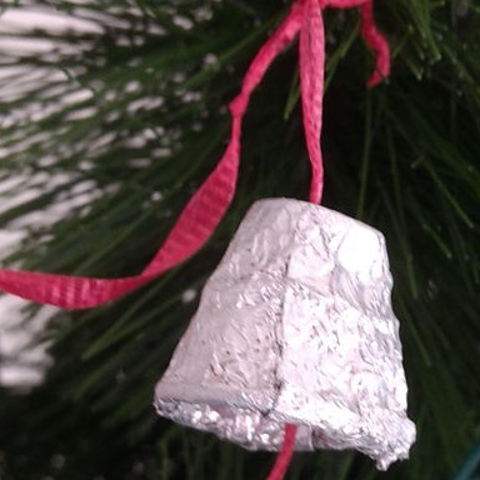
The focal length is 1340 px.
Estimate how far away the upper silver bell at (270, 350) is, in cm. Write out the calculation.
Edge pixels: (273, 199), (273, 450)
Real size ≈ 4.6 cm
Size in pixels = 450 - 199 = 251 px
Depth = focal length · real size / size in pixels = 1340 · 4.6 / 251 = 24.6 cm
